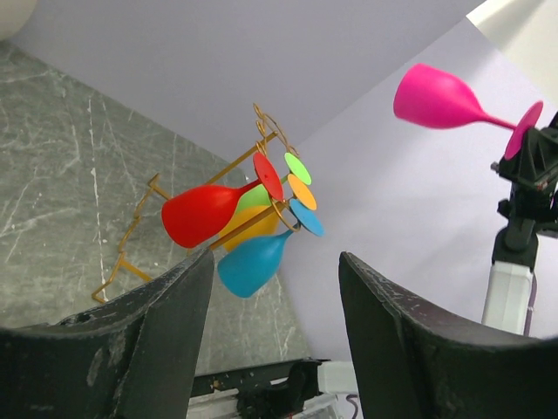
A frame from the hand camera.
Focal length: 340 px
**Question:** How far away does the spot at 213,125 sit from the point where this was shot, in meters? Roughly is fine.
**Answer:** 1.08 meters

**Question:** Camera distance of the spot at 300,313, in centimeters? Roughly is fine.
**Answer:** 107 centimeters

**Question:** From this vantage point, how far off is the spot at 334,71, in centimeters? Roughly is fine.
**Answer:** 104 centimeters

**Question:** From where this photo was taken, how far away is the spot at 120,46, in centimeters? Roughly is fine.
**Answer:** 79 centimeters

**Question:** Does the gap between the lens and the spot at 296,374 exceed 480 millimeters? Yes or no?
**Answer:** Yes

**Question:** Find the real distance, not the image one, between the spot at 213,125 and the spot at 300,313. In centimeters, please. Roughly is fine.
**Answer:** 65 centimeters

